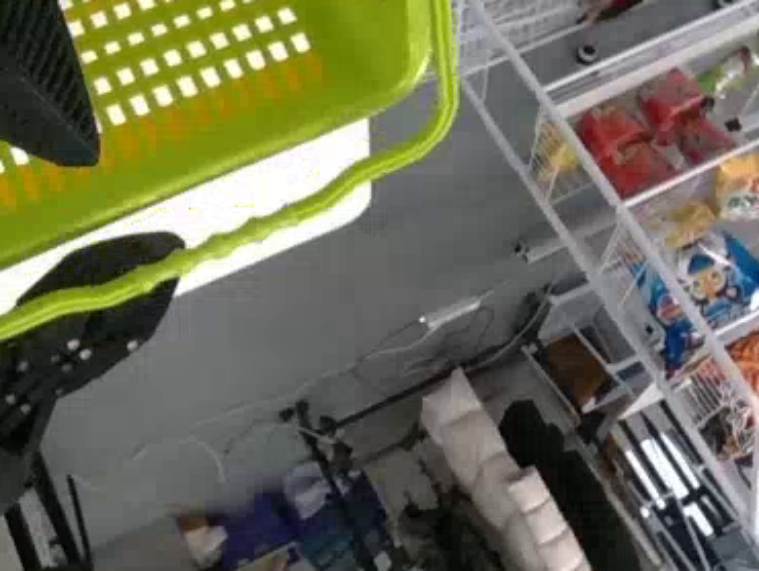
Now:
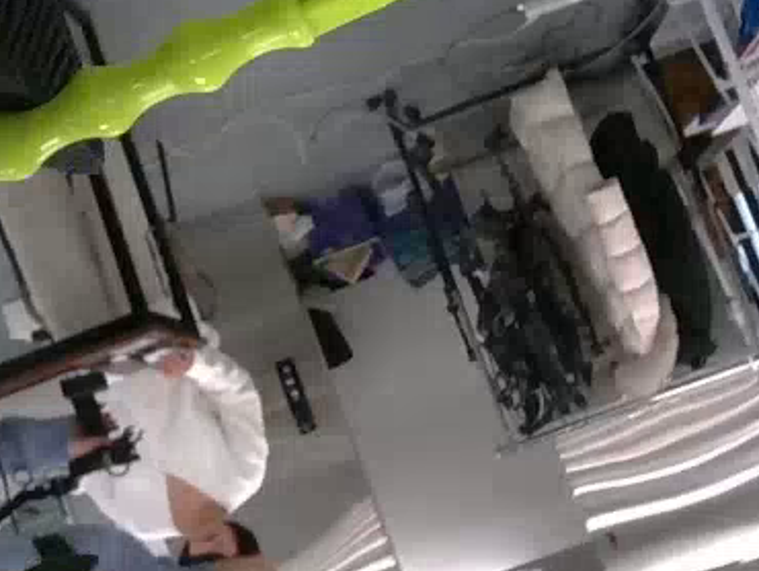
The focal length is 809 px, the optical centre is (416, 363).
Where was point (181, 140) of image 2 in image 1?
[93, 473]
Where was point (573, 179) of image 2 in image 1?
[490, 471]
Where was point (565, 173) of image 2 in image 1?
[482, 466]
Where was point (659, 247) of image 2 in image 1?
[584, 527]
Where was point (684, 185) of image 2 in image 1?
[591, 461]
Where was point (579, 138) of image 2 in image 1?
[491, 431]
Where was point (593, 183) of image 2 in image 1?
[511, 473]
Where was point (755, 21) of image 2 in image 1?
[679, 348]
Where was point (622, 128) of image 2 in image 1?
[528, 416]
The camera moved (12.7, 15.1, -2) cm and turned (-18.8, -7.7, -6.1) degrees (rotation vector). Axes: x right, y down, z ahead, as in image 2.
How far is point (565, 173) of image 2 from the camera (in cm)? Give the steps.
In image 1: (482, 466)
Lens distortion: small
Corrected for the turn = (482, 466) rotated by (18.8, 7.7, 6.1) degrees = (598, 210)
Disparity in y = 210 − 173 = 37 px
Pixels from centre = 210 − 363 = -153 px
Depth = (focal length × move down − pixels from centre × move ahead) ÷ disparity = (809 × 15.1 − (-153) × (-2)) ÷ 37 = (12215.9 − 306) ÷ 37 = 11909.9 ÷ 37 = 321.9 cm
